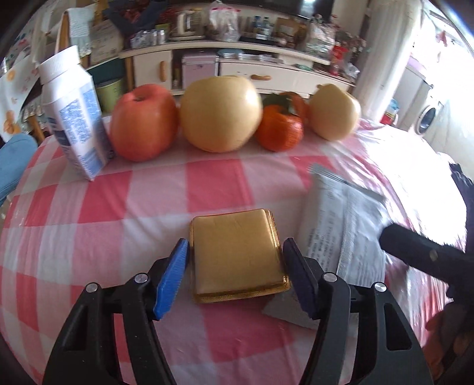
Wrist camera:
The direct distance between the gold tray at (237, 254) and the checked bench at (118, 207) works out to 109 mm.
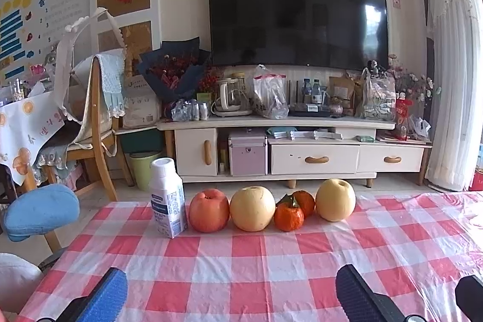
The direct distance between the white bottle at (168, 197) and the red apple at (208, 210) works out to 71 mm.
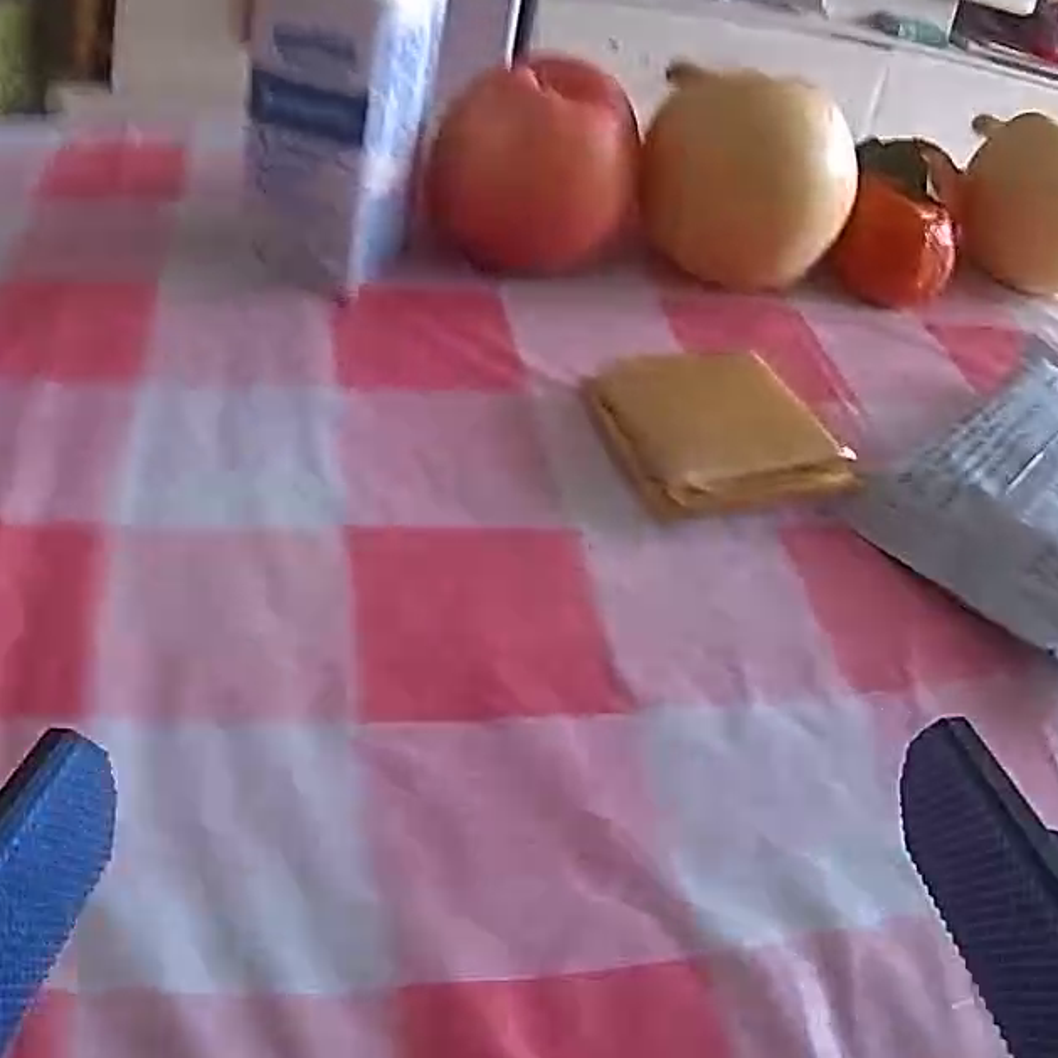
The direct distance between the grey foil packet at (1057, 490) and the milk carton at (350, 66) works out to 231 mm.
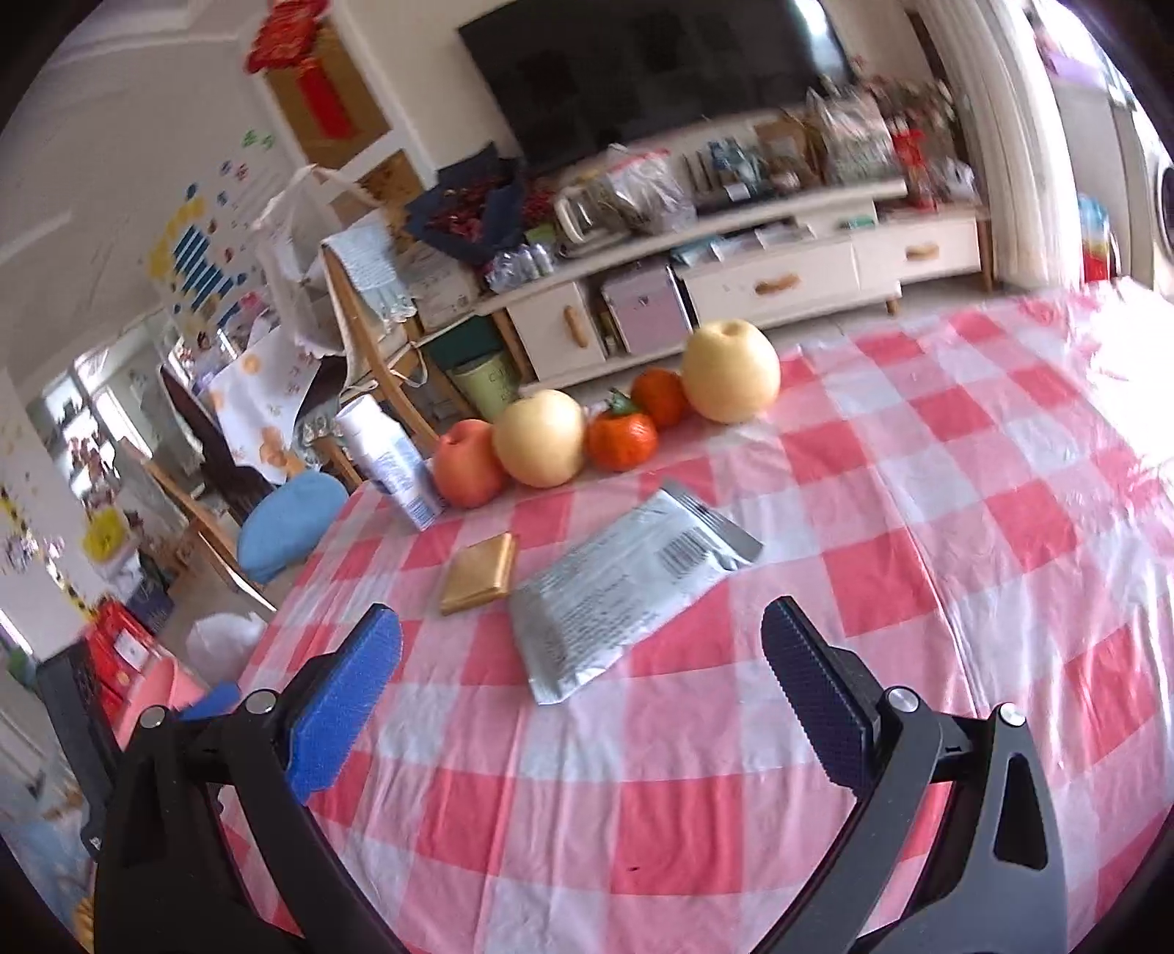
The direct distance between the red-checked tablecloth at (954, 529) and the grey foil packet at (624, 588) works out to 192 mm.
